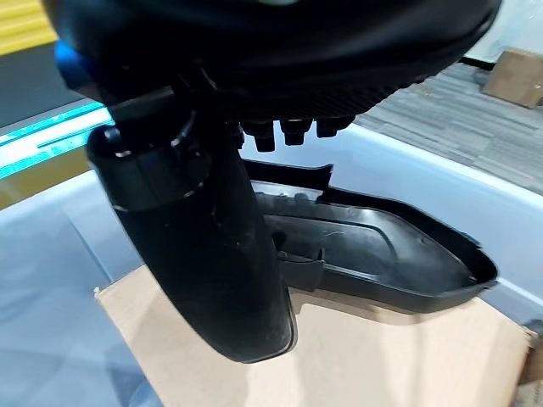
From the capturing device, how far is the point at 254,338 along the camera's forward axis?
0.256 ft

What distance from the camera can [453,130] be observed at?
1225 mm

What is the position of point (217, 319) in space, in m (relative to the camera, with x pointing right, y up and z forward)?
(-0.014, -0.030, 0.070)

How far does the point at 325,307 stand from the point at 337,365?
4.6 centimetres

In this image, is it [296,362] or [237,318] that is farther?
[296,362]

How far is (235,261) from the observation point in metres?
0.062

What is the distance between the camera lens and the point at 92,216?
0.231 m

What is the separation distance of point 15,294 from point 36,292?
1.4cm

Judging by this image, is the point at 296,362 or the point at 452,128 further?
the point at 452,128

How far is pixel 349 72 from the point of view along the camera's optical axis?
0.169 ft

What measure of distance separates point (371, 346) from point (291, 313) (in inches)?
5.90

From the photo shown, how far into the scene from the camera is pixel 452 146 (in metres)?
1.132

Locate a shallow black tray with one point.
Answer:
[373,254]

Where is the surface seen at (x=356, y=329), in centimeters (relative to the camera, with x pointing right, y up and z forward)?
(7.2, -9.8, 21.1)

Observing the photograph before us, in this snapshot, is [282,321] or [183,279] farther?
[282,321]

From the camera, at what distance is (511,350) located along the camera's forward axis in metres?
0.193

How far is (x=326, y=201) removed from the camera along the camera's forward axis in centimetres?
26.8

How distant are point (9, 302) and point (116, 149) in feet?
0.844
